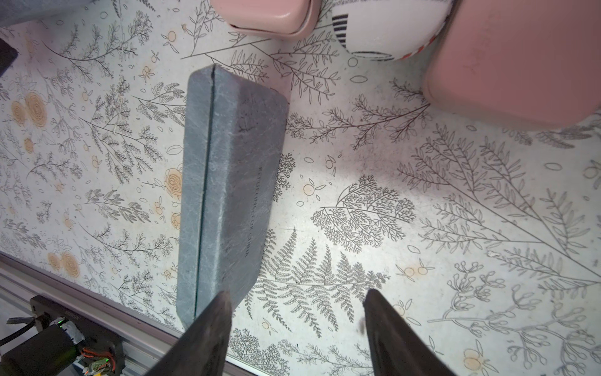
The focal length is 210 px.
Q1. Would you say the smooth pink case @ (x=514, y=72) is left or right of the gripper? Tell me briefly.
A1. Going by the photo, right.

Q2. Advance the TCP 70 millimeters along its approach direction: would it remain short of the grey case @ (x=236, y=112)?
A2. No

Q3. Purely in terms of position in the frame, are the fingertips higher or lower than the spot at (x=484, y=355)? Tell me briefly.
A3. The fingertips are higher in the frame.

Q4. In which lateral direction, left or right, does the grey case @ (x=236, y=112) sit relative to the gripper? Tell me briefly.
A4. For the grey case @ (x=236, y=112), it's left.

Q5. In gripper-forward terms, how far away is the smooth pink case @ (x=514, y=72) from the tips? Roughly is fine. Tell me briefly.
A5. 57 millimeters along the approach axis.

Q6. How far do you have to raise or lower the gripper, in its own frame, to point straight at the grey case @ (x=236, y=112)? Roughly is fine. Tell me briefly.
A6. The gripper should go 71 millimeters up.

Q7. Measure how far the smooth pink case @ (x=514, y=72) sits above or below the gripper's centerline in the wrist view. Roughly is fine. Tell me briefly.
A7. The smooth pink case @ (x=514, y=72) is 88 millimeters up.

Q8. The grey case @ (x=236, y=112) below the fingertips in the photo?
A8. No.

